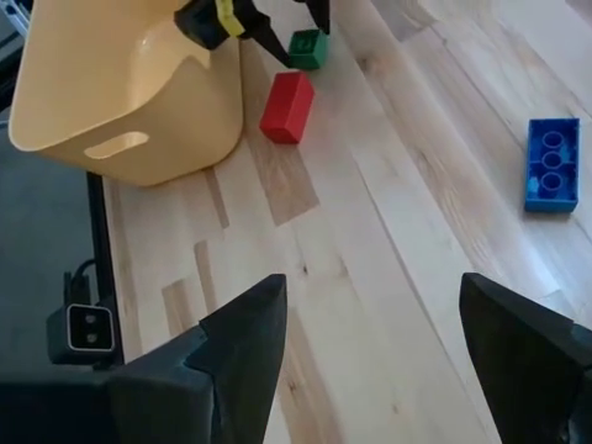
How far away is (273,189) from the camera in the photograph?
1.257 feet

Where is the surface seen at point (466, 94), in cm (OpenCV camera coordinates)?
(14.6, -10.9, 32.9)

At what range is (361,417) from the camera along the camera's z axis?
0.927 ft

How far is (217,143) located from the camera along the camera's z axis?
1.284ft

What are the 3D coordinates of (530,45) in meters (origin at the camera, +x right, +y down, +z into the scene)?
(0.198, -0.149, 0.318)

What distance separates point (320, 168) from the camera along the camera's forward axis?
368mm

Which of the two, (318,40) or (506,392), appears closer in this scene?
(506,392)

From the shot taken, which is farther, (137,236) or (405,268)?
(137,236)

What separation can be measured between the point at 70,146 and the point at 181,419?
0.35 m

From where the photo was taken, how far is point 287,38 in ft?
1.45

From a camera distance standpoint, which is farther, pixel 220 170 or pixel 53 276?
pixel 53 276

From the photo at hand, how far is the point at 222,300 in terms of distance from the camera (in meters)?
0.37

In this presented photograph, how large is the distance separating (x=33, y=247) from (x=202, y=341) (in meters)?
2.30

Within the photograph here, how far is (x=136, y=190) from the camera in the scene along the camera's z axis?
1.522 feet

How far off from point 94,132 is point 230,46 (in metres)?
0.17

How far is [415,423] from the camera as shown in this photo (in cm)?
26.6

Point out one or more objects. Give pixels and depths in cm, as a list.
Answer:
- blue block (550,163): 26.7 cm
- green block (307,46): 39.3 cm
